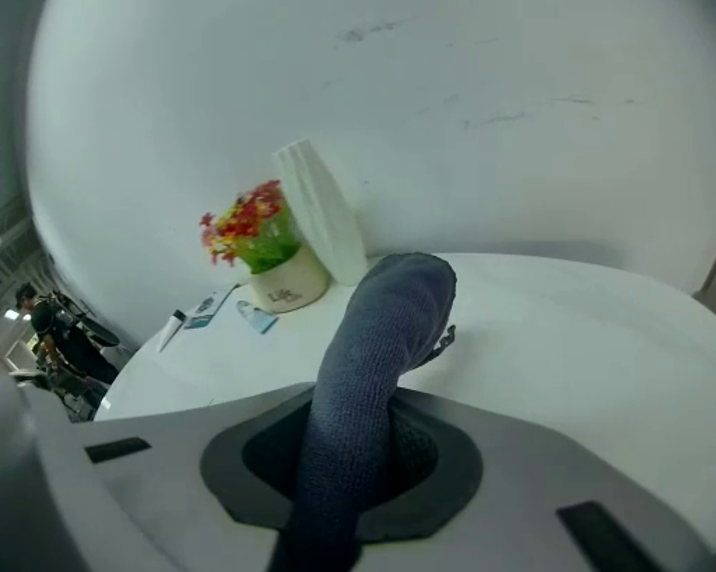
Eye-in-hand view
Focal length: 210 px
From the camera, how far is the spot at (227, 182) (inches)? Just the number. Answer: 12.6
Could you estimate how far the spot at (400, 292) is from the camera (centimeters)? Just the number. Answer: 10.3
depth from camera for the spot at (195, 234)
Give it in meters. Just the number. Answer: 0.417
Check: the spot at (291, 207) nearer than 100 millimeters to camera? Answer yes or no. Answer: no
